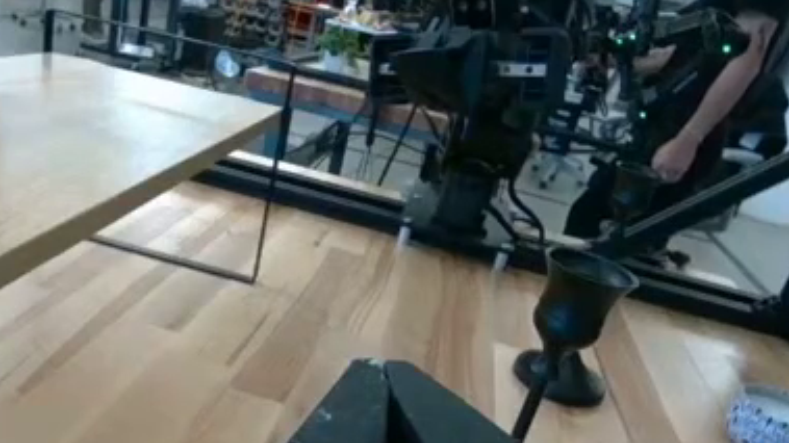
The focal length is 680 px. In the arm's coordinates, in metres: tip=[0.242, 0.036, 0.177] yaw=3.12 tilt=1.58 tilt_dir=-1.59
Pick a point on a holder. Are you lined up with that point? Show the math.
Holder: pixel (571, 323)
Spot straight below the gripper: below the picture
Offset right in the picture ~ 0.086 m
Offset up in the picture ~ 0.128 m
Picture right, in the arm's axes = (cos(yaw), sin(yaw)) = (cos(3.12), sin(3.12)) = (-1.000, 0.022)
Picture up, in the arm's axes = (-sin(yaw), cos(yaw)) = (-0.022, -1.000)
Move = offset right * picture right + offset up * picture up = 0.086 * (-1.000, 0.022) + 0.128 * (-0.022, -1.000) = (-0.089, -0.126) m
Target = tip + move = (0.242, 0.036) + (-0.089, -0.126) = (0.153, -0.090) m
Length of the move = sqrt((-0.089)**2 + (-0.126)**2) = 0.154 m
Lined up (within 0.02 m)? 0.154 >= 0.02, so no
